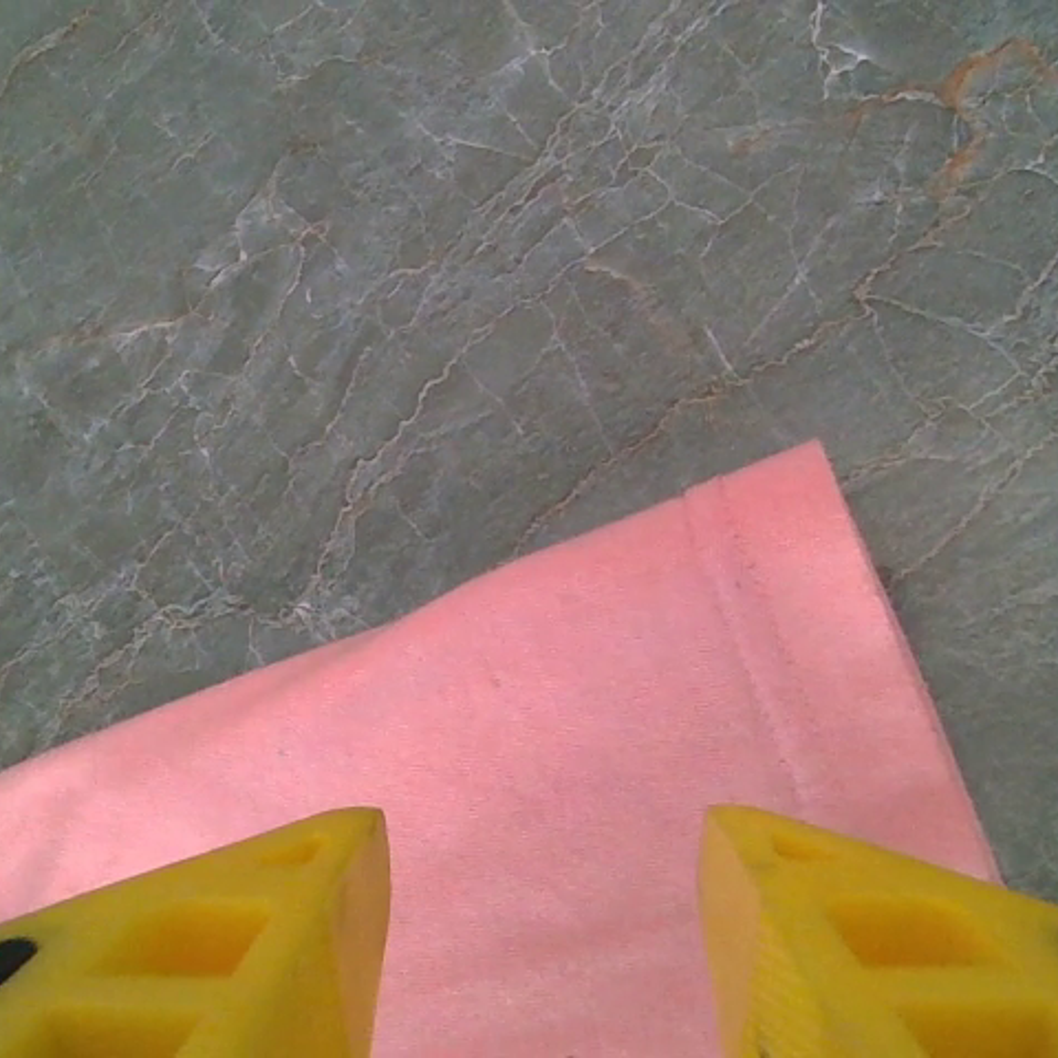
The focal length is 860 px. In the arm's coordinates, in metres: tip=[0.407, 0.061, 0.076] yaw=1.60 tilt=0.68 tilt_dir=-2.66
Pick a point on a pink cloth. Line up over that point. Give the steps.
Pink cloth: pixel (695, 655)
Going straight down, the gripper lands at: (654, 774)
Gap right in the picture ≈ 0.008 m
Gap up in the picture ≈ 0.020 m
Picture right, in the arm's axes = (cos(yaw), sin(yaw)) = (cos(1.60), sin(1.60)) = (-0.029, 1.000)
Picture up, in the arm's axes = (-sin(yaw), cos(yaw)) = (-1.000, -0.029)
Move = gap right × picture right + gap up × picture up = 0.008 × (-0.029, 1.000) + 0.020 × (-1.000, -0.029) = (-0.020, 0.007) m
Target = tip + move = (0.407, 0.061) + (-0.020, 0.007) = (0.387, 0.068) m
Distance to move = √((-0.020)² + 0.007²) = 0.021 m
Lined up to begin with (within 0.02 m)? 0.021 ≥ 0.02, so no
